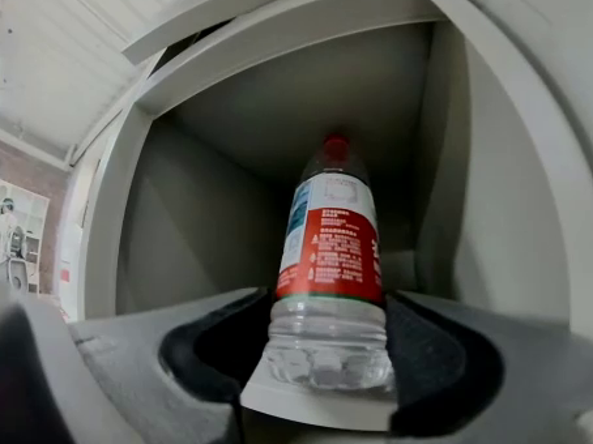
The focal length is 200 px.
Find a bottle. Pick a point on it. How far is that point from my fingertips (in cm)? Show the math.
Where the fingertips would meet: pixel (308, 288), depth ≈ 10.7 cm
Bottle: pixel (328, 316), depth ≈ 8.0 cm
Ahead = object depth − fingertip depth = 8.0 − 10.7 = -2.7 cm
Right of the fingertips ≈ 1.0 cm
Down from the fingertips ≈ 0.1 cm
Distance = √(ahead² + right² + down²) = √((-2.7)² + 1.0² + 0.1²) = 2.9 cm
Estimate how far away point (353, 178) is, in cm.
12.9
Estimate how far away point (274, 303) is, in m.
0.091
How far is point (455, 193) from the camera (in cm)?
15.5
